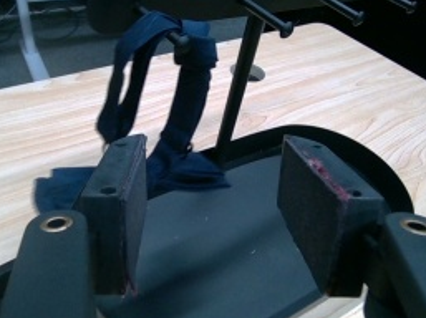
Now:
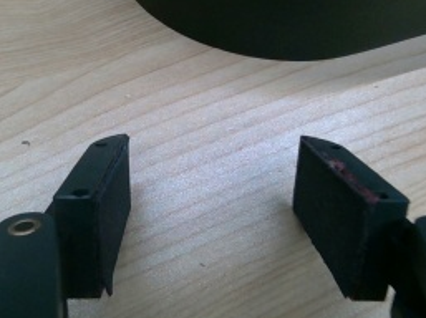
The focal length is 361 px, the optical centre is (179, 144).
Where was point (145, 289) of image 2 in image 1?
out of view
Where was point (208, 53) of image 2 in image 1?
out of view
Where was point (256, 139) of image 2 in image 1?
out of view
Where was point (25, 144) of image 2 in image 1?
out of view
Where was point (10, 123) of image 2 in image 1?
out of view
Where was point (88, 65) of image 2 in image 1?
out of view
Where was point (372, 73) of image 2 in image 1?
out of view
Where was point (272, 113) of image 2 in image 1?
out of view
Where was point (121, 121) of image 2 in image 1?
out of view
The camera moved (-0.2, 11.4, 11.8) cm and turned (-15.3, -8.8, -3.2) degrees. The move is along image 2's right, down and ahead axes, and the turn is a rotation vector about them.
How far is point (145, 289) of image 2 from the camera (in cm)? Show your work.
Same point in image 1: out of view, so can't triangulate
Estimated depth ≈ 9.6 cm
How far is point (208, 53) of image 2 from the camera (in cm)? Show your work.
Same point in image 1: out of view, so can't triangulate
Estimated depth ≈ 14.0 cm
